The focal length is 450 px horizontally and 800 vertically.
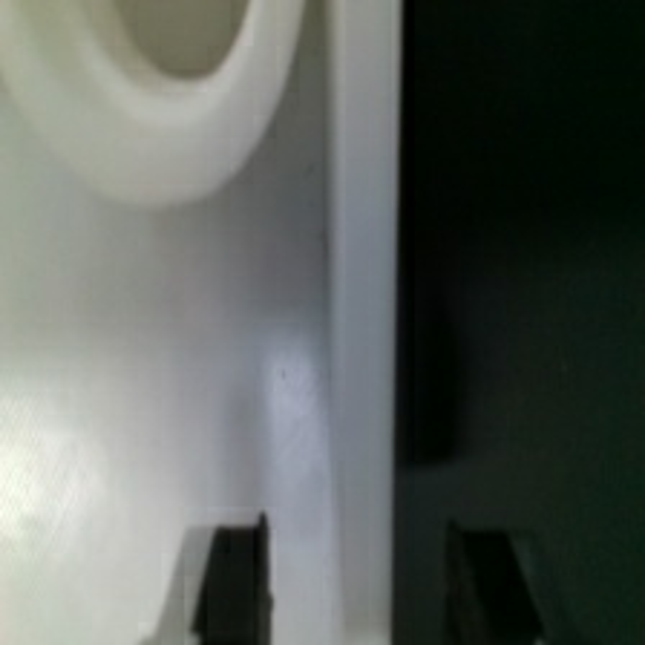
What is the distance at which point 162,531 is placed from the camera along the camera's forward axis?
11.0cm

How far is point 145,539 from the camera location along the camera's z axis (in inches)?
4.36

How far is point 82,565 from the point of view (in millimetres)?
111

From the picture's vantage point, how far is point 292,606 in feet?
0.386

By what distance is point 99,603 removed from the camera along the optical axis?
0.373 ft

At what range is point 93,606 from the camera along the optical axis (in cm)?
11.4

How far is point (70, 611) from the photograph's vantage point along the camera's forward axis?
11.4 centimetres

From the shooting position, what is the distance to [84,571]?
111mm

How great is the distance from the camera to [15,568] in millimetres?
110
